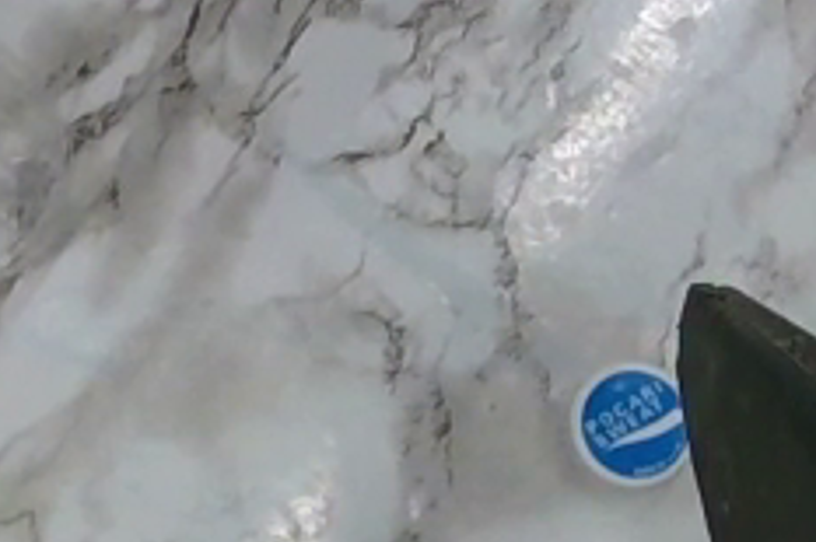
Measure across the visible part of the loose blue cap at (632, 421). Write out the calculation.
Physical size ≈ 2.7 cm
Opposite edges: (632, 365), (632, 484)
Size in pixels = 484 - 365 = 119 px
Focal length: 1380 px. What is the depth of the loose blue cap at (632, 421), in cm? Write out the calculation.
Depth = focal length · physical size / size in pixels = 1380 · 2.7 / 119 = 31.3 cm
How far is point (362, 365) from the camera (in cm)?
34.2
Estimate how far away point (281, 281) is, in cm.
35.0
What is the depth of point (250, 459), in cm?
33.9
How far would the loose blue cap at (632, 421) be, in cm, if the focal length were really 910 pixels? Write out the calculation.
Depth = focal length · physical size / size in pixels = 910 · 2.7 / 119 = 20.6 cm
